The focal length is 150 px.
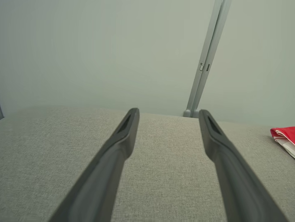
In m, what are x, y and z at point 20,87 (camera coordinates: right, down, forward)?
(-0.578, -0.106, 0.729)

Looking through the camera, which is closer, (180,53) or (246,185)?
(246,185)

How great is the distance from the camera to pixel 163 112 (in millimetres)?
838

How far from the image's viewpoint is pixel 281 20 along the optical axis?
61.6 centimetres

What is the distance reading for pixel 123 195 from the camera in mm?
233

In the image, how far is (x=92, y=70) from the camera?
2.333ft

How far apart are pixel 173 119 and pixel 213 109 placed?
493 millimetres

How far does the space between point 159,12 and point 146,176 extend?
2.064 feet

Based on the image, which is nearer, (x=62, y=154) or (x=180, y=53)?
(x=62, y=154)

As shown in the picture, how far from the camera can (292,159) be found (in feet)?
1.125

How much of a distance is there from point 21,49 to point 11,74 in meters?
0.127

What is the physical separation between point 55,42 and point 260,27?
0.916 m

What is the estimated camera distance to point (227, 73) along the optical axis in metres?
0.743

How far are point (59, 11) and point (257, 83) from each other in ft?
3.229

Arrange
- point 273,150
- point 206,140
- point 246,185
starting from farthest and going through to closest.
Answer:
1. point 273,150
2. point 206,140
3. point 246,185

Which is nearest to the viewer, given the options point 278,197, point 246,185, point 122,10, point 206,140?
point 246,185

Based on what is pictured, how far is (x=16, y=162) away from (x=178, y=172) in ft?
0.899

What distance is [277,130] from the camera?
0.390 metres

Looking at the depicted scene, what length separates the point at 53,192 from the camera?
226 mm

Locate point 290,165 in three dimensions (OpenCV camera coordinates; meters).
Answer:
(0.341, 0.133, 0.321)

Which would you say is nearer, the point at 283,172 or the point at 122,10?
the point at 283,172

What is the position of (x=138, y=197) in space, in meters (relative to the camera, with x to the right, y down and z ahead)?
(-0.013, 0.130, 0.231)

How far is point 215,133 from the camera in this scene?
0.085m
